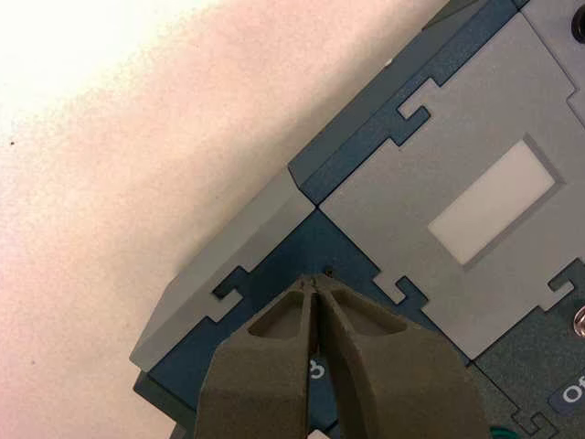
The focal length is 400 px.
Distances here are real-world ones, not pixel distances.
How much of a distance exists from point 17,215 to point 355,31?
22.0cm

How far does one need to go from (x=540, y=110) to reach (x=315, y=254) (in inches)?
3.95

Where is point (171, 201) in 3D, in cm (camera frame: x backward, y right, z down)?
(-23.3, -7.1, -1.0)

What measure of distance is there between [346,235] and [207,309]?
6.3cm

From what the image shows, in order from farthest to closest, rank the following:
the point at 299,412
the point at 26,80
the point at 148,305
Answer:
the point at 148,305 > the point at 26,80 > the point at 299,412

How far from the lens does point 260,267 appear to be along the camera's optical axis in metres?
0.155

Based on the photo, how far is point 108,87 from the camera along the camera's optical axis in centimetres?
21.4

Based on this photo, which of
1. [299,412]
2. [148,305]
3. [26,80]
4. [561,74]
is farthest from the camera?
[148,305]

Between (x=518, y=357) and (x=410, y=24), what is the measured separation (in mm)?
178

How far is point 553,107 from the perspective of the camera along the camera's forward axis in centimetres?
14.8

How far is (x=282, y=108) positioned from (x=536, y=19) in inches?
4.91

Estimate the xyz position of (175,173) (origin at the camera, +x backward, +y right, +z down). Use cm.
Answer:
(-22.9, -6.8, -2.7)

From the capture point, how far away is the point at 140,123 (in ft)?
0.722

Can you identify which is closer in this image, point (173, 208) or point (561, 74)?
point (561, 74)

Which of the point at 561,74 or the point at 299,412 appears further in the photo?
the point at 561,74

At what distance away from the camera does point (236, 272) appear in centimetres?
15.4

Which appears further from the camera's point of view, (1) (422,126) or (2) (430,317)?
(2) (430,317)

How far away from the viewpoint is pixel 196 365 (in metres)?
0.163

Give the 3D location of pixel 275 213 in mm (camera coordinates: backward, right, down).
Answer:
(-150, -6, -2)

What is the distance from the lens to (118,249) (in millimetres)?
237

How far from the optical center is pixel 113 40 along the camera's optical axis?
0.209 metres

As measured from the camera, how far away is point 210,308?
0.516 feet

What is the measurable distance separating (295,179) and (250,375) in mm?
99
